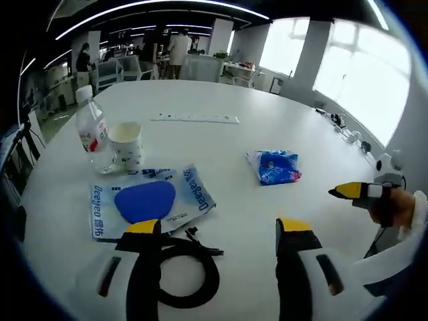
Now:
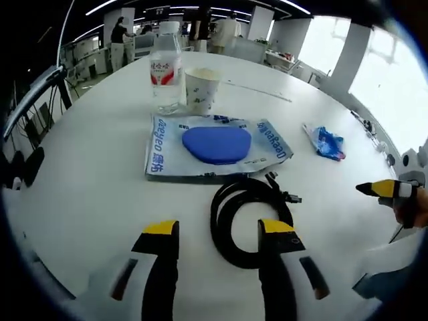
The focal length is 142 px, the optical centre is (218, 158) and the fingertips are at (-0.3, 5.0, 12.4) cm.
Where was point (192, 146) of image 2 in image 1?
[123, 210]
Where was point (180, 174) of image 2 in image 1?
[115, 237]
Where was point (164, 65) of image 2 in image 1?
[87, 135]
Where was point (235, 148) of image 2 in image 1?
[158, 205]
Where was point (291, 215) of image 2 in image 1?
[216, 266]
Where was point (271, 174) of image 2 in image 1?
[191, 230]
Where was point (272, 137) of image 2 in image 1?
[195, 187]
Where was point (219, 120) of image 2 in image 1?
[147, 175]
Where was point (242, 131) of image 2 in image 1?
[166, 184]
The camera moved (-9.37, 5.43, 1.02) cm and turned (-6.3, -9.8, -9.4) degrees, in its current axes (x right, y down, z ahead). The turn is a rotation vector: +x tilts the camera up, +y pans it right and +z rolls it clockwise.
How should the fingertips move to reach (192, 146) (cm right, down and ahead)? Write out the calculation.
Match in image 1: (123, 210)
Lens distortion: too large to triangulate
Estimated depth ≈ 19.6 cm
Right of the camera = (x - centre x) × depth / focal length = (192 - 218) × 19.6 / 142 = -3.6 cm
Down from the camera = (y - centre y) × depth / focal length = (146 - 158) × 19.6 / 142 = -1.7 cm
From the fingertips = (right, down, depth) - fingertips = (-3.6, -1.7, 19.6) - (-0.3, 5.0, 12.4) = (-3.3, -6.7, 7.2) cm
Is that point where the fingertips would close? no
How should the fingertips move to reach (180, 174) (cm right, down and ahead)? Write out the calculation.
Match in image 1: (115, 237)
Lens distortion: too large to triangulate
Estimated depth ≈ 16.7 cm
Right of the camera = (x - centre x) × depth / focal length = (180 - 218) × 16.7 / 142 = -4.5 cm
Down from the camera = (y - centre y) × depth / focal length = (174 - 158) × 16.7 / 142 = 1.9 cm
From the fingertips = (right, down, depth) - fingertips = (-4.5, 1.9, 16.7) - (-0.3, 5.0, 12.4) = (-4.2, -3.1, 4.3) cm
Is that point where the fingertips would close? no
